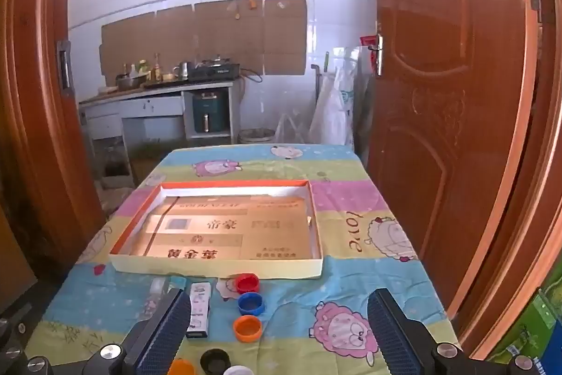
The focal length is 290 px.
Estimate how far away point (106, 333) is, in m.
0.277
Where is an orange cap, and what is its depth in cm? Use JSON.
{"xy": [247, 327], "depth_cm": 29.8}
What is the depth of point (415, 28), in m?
0.704
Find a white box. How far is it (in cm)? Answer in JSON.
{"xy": [200, 308], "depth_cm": 31.3}
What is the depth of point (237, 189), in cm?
54.8
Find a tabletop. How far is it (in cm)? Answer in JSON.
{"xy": [356, 196], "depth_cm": 56.2}
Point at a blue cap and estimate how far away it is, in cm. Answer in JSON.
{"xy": [251, 305], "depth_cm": 32.8}
